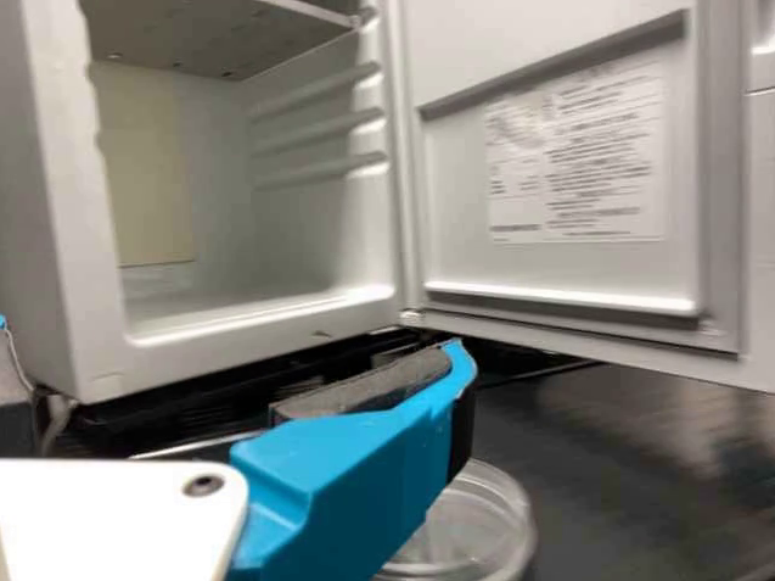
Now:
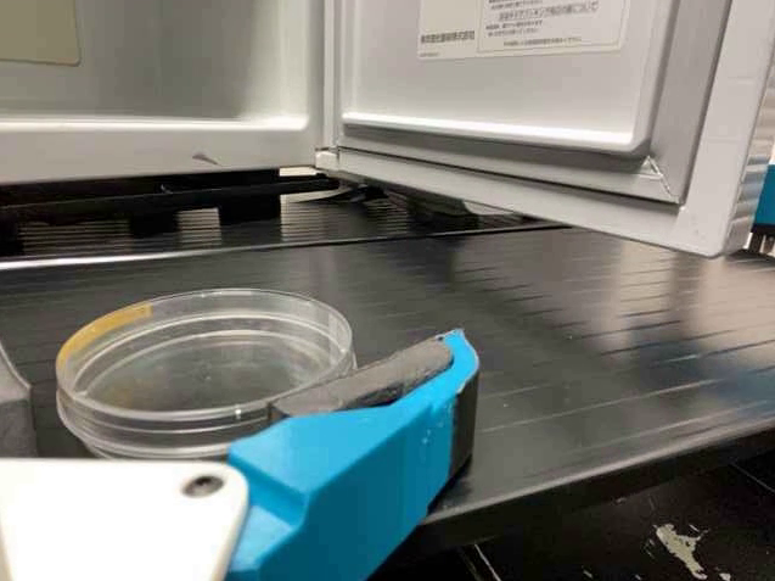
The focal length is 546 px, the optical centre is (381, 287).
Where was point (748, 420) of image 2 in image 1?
out of view
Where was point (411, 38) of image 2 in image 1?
[482, 227]
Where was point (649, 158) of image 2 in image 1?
[707, 320]
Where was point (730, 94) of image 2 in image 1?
[758, 272]
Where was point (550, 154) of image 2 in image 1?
[620, 315]
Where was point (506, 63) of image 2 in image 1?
[570, 248]
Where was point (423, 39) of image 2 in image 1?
[493, 229]
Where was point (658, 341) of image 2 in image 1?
[745, 466]
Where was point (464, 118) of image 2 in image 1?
[538, 287]
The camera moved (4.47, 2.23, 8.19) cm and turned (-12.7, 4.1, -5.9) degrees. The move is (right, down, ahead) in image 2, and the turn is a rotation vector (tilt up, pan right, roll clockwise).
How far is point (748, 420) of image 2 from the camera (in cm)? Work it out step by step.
In image 1: out of view, so can't triangulate
Depth by eye ≈ 18.5 cm
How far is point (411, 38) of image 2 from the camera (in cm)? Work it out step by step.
In image 1: (482, 227)
Lens distortion: small
Without the rotation = (482, 227) rotated by (12.7, -4.1, 5.9) degrees = (458, 110)
Disparity in y = 110 - 38 = 72 px
Pixels from centre = 110 - 287 = -177 px
Depth = (focal length · move down - pixels from centre · move ahead) / disparity = (546 · 2.23 - (-177) · 8.19) / 72 = (1217.58 - (-1449.63)) / 72 = 2667.21 / 72 = 37.0 cm
